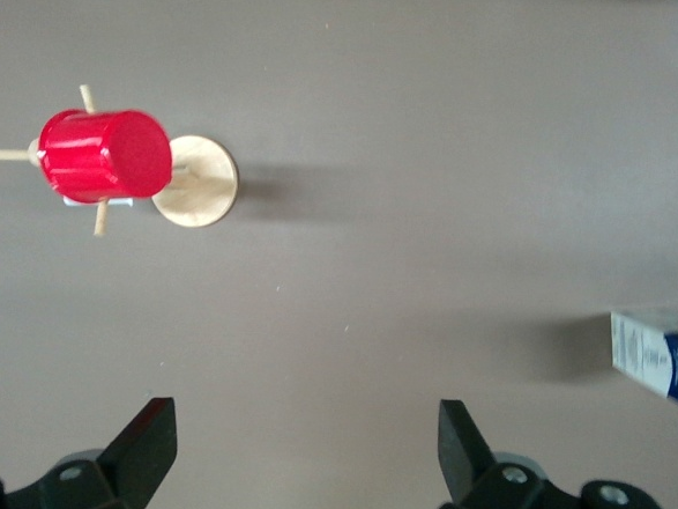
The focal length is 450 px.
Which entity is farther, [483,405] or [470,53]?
[483,405]

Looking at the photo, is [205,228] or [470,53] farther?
[205,228]

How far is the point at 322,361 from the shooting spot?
0.627m

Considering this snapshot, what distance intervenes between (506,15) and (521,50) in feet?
0.156

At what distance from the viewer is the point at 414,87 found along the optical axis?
23.03 inches

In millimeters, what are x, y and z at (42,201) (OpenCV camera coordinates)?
(-432, -76, 642)

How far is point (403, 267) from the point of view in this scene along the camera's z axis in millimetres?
606

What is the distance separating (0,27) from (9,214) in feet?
0.860

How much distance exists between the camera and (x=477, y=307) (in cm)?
60.3

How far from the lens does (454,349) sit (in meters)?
0.610

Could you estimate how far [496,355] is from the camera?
60.6 cm

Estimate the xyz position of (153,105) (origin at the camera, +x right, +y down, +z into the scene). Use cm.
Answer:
(-25.8, -20.6, 61.6)

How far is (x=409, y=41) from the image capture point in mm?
580

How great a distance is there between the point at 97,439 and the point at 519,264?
26.17 inches

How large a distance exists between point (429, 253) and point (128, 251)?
424mm

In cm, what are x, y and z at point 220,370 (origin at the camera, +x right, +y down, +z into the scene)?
(-17.1, 16.7, 64.2)

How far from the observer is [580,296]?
590mm

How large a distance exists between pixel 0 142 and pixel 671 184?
0.919m

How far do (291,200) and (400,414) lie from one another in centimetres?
33.3

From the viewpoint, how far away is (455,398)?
61.6cm
